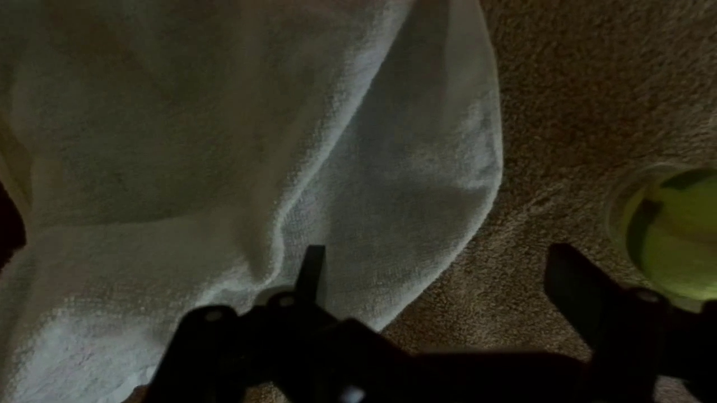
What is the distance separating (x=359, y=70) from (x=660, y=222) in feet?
0.509

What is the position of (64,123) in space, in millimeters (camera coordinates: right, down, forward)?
(-135, -37, 187)

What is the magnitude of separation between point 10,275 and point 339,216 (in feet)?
0.463

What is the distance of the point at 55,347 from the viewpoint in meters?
0.158

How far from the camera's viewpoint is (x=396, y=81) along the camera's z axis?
0.197 meters

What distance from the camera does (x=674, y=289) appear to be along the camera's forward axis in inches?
7.50

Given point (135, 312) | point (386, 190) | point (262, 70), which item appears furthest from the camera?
point (386, 190)

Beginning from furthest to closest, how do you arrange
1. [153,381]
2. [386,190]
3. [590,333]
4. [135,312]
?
1. [386,190]
2. [135,312]
3. [590,333]
4. [153,381]

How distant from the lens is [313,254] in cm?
14.6

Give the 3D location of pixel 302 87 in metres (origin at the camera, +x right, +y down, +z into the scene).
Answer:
(-0.026, -0.051, 0.179)

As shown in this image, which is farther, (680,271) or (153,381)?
(680,271)

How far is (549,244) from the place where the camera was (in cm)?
24.2

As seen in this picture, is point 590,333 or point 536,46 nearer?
point 590,333

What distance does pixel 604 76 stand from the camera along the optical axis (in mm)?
207

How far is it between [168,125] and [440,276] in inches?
6.67

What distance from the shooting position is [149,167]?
201 millimetres

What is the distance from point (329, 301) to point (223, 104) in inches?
4.42

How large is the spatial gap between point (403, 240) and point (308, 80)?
92mm

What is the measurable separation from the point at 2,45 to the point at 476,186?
8.76 inches

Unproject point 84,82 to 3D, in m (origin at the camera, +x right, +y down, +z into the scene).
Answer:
(-0.127, -0.056, 0.188)

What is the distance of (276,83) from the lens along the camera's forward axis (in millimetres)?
184

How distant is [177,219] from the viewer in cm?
19.6

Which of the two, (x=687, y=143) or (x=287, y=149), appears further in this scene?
(x=687, y=143)
